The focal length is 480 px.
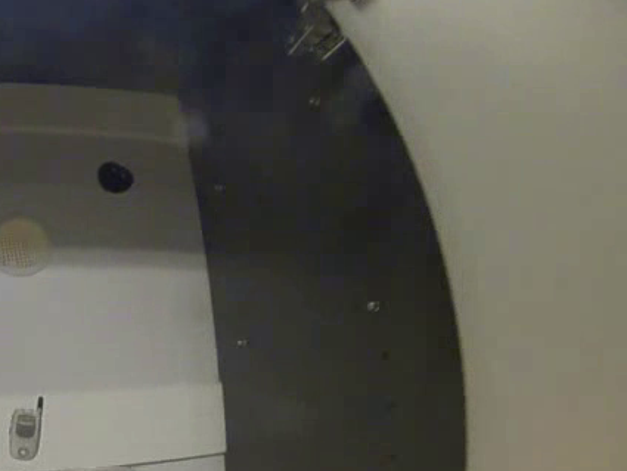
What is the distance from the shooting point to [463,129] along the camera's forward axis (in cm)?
20.5

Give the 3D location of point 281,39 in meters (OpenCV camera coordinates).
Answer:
(-0.007, -0.160, 0.319)

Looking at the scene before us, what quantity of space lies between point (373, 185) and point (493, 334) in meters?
0.107

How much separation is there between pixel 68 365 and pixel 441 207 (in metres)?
0.287

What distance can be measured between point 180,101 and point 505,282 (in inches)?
15.82

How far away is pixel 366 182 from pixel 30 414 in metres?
0.292

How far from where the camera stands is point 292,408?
29.6cm

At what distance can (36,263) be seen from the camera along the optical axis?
0.323 metres

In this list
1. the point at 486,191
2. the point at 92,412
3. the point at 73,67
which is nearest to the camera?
the point at 486,191

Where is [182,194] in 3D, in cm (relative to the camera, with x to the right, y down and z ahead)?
(-12.1, -4.5, 43.4)

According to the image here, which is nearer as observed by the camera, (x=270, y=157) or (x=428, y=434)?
(x=428, y=434)

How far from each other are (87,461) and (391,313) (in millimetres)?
254

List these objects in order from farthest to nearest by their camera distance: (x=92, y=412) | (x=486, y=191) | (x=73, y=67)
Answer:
(x=73, y=67) → (x=92, y=412) → (x=486, y=191)

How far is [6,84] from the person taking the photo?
0.378 m

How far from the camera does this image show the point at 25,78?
38.6 centimetres

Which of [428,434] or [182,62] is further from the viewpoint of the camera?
[182,62]

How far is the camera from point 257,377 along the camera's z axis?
33.4 centimetres

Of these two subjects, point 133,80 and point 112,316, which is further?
point 133,80

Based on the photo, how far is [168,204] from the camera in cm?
42.0

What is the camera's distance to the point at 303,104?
1.002ft

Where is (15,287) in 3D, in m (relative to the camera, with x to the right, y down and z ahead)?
(-0.224, 0.039, 0.304)

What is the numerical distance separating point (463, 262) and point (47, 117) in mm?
382

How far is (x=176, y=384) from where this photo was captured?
0.353m
